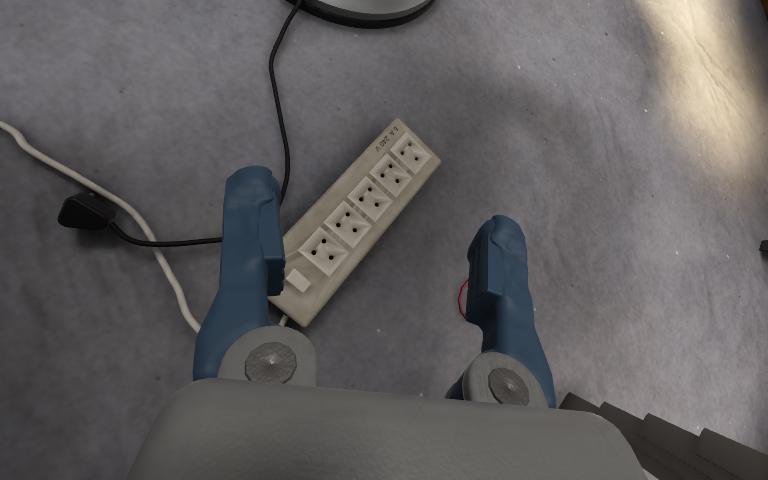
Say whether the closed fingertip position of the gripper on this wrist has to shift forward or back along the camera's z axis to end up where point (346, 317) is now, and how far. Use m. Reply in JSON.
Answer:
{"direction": "forward", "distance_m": 0.311}

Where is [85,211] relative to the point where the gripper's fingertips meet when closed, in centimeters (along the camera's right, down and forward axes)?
(-29.6, -1.9, 20.2)

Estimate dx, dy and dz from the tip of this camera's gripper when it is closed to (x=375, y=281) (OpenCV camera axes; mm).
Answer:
(-11, 67, 332)

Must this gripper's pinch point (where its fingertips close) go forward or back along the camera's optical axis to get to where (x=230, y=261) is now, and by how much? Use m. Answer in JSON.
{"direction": "back", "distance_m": 0.043}

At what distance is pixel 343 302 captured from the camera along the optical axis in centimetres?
43.6

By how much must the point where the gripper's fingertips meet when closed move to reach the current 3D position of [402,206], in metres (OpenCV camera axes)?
(0.026, -0.036, 0.322)

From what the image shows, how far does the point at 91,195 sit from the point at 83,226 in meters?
0.043

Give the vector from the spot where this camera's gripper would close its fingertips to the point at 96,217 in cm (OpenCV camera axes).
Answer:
(-28.9, -1.3, 20.7)

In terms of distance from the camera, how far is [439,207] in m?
0.504

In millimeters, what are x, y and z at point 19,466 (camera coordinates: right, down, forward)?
(-350, 218, 314)

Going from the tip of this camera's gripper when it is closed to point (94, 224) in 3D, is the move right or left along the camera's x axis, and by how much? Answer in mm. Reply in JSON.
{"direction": "left", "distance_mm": 293}

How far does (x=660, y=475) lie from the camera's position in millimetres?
367

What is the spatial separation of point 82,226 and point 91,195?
0.142 ft

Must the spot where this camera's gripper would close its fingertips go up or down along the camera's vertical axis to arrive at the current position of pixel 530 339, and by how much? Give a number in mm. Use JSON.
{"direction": "down", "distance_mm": 35}

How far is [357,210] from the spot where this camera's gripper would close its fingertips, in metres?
0.304

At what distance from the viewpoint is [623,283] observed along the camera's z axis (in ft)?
1.990

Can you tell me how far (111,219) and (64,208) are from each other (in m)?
0.037

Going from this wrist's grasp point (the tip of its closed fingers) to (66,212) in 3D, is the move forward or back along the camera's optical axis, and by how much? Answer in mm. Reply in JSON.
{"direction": "forward", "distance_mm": 197}

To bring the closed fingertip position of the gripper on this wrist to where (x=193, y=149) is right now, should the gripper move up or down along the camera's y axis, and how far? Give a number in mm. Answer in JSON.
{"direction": "up", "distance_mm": 103}

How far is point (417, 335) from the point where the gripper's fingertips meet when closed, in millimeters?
372
